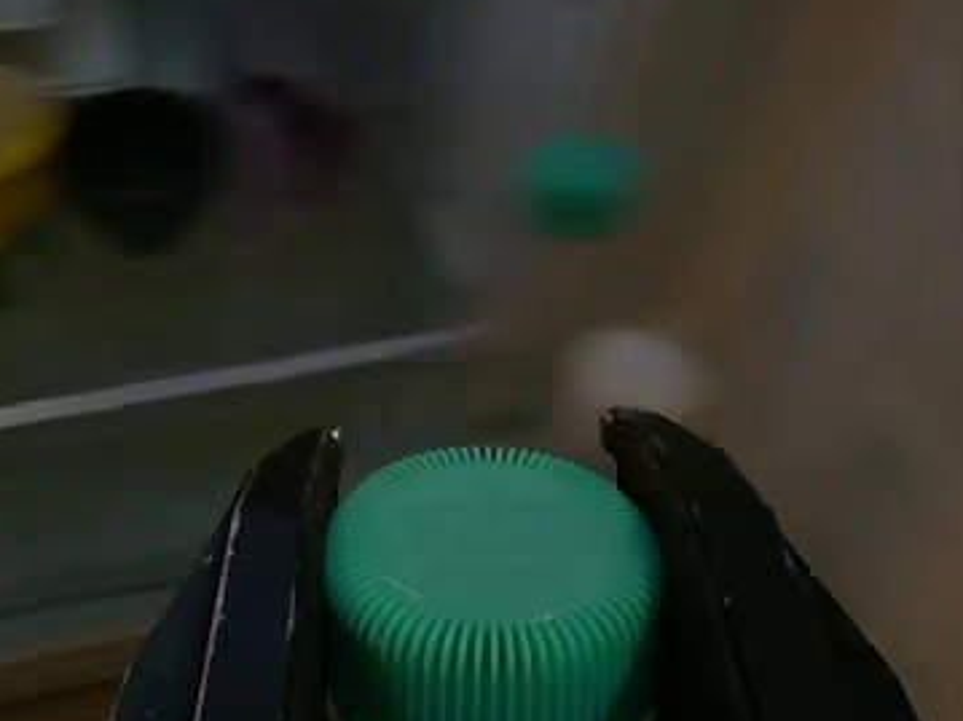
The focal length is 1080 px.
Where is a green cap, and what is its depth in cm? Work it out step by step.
Location: (492, 572)
Opposite edges: (331, 629), (650, 629)
Span in the image = 650 - 331 = 319 px
True span: about 2.4 cm
Distance from the camera = focal length * true span / span in the image = 1080 * 2.4 / 319 = 8.1 cm
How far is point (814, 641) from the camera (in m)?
0.073
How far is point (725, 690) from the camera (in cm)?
7.2
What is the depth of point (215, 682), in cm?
7.2
